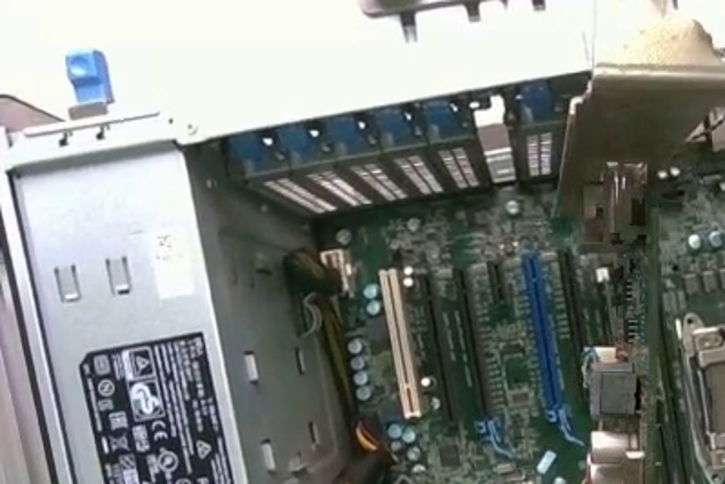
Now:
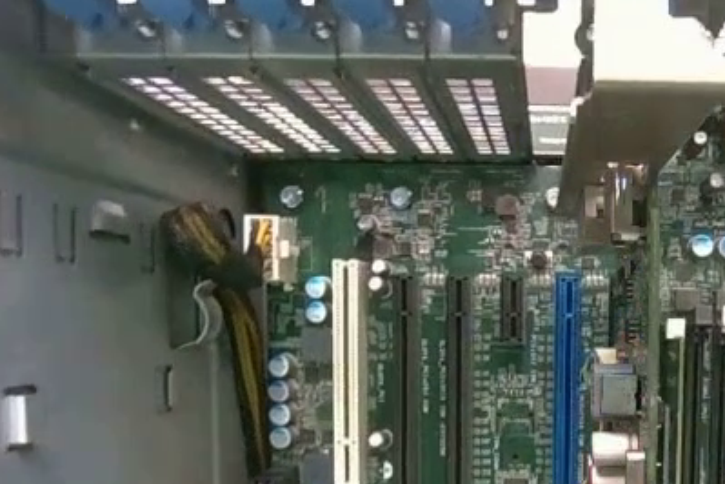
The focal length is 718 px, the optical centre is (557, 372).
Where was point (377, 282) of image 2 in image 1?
[409, 281]
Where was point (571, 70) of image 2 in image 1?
[504, 135]
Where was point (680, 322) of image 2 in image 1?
[604, 270]
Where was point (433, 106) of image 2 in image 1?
[431, 166]
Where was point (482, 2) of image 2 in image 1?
[452, 110]
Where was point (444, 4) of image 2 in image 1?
[433, 116]
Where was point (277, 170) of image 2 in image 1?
[329, 222]
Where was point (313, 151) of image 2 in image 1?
[355, 206]
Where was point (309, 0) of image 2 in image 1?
[364, 125]
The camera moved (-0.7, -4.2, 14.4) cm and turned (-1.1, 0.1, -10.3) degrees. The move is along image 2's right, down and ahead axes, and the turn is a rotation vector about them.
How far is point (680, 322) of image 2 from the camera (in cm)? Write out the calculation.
Same point in image 1: (604, 270)
Lens distortion: small
With the camera's turn undone = (604, 270) rotated by (1.1, -0.1, 10.3) degrees = (622, 266)
Shift in x = 622 − 680 = -58 px
Pixels from centre = 622 − 557 = 65 px
Depth = (focal length × move right − pixels from centre × move ahead) / shift = (718 × (-0.7) − 65 × 14.4) / (-58) = (-502.6 − 936) / (-58) = -1438.6 / (-58) = 24.8 cm
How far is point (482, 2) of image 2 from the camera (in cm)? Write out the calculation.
Same point in image 1: (452, 110)
Lens distortion: small
With the camera's turn undone = (452, 110) rotated by (1.1, -0.1, 10.3) degrees = (500, 79)
Shift in y = 79 − 2 = 77 px
Pixels from centre = 79 − 372 = -293 px
Depth = (focal length × move down − pixels from centre × move ahead) / shift = (718 × (-4.2) − (-293) × 14.4) / 77 = (-3015.6 − (-4219.2)) / 77 = 1203.6 / 77 = 15.6 cm
